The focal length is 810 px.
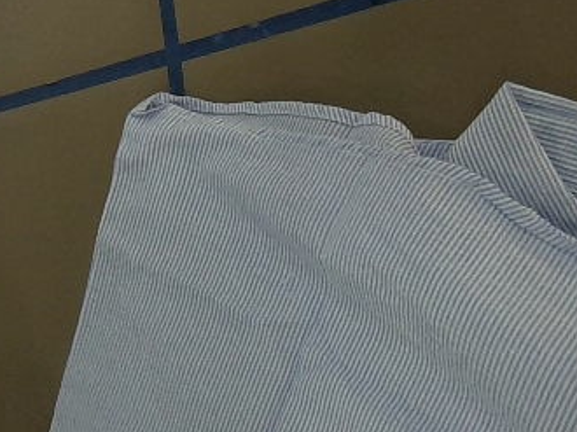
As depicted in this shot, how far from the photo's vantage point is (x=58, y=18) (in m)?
0.500

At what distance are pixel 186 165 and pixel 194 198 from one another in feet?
0.061

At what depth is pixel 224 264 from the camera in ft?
1.407

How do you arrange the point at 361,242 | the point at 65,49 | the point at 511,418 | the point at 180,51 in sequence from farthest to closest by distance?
1. the point at 65,49
2. the point at 180,51
3. the point at 361,242
4. the point at 511,418

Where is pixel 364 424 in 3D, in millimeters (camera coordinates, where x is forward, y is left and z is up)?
(379, -36, -98)

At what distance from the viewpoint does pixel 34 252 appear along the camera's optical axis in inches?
20.10

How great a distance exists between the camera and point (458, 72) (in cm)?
37.5

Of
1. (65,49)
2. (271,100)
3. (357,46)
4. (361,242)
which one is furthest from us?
(65,49)

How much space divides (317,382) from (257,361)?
0.119 ft

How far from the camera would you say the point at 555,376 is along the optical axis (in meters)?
0.319

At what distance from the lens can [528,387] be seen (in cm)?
32.5

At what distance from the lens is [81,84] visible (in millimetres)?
491

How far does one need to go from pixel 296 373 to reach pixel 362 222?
87 millimetres

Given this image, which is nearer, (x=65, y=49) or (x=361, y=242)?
(x=361, y=242)

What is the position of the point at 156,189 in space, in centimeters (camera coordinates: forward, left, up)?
(44.7, 7.2, 1.4)

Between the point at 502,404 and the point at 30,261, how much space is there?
0.311 meters

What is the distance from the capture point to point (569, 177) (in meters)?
0.348

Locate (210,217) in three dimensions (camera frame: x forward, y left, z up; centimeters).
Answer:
(43.3, 4.1, -0.1)

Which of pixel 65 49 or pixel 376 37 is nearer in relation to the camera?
pixel 376 37

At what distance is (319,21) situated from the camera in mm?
411

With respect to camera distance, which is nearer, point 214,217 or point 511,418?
point 511,418

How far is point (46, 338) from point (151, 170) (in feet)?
0.454

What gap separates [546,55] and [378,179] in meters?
0.093
